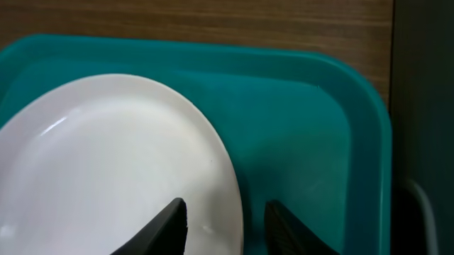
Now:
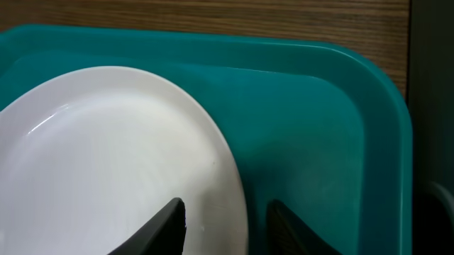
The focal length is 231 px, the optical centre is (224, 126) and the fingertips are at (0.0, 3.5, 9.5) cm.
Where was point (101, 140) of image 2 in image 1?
[106, 143]
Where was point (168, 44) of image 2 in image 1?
[169, 53]
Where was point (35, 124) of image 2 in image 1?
[44, 129]
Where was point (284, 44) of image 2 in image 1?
[277, 54]
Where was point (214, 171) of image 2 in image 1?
[214, 174]
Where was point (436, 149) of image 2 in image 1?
[412, 150]
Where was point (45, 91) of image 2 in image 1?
[53, 98]
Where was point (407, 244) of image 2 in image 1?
[386, 235]
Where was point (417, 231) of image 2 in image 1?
[395, 224]
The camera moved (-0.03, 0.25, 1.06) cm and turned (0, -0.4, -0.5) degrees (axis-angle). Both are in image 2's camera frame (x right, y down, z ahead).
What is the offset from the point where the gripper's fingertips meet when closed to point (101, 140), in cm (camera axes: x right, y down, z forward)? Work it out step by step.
In image 1: (106, 143)
Lens distortion: small
Without the rotation = (106, 143) rotated by (0, 0.4, 0.5) degrees = (108, 142)
Parallax in x = 108 − 101 = 7 px, too small to triangulate
Estimated depth ≈ 14.1 cm
Right of the camera = (x − centre x) × depth ÷ focal length = (101 − 224) × 14.1 ÷ 231 = -7.5 cm
Down from the camera = (y − centre y) × depth ÷ focal length = (140 − 126) × 14.1 ÷ 231 = 0.9 cm
From the fingertips = (right, down, depth) − fingertips = (-7.5, 0.9, 14.1) − (0.0, 3.5, 9.5) = (-7.5, -2.6, 4.6) cm
Between the fingers? no
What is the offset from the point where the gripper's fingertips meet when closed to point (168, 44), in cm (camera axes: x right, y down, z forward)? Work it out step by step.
In image 1: (169, 53)
Lens distortion: small, but the parallax is too slight for a reliable depth
Estimated depth ≈ 15.4 cm
Right of the camera = (x − centre x) × depth ÷ focal length = (168 − 224) × 15.4 ÷ 231 = -3.7 cm
Down from the camera = (y − centre y) × depth ÷ focal length = (44 − 126) × 15.4 ÷ 231 = -5.5 cm
From the fingertips = (right, down, depth) − fingertips = (-3.7, -5.5, 15.4) − (0.0, 3.5, 9.5) = (-3.7, -9.0, 5.9) cm
Between the fingers? no
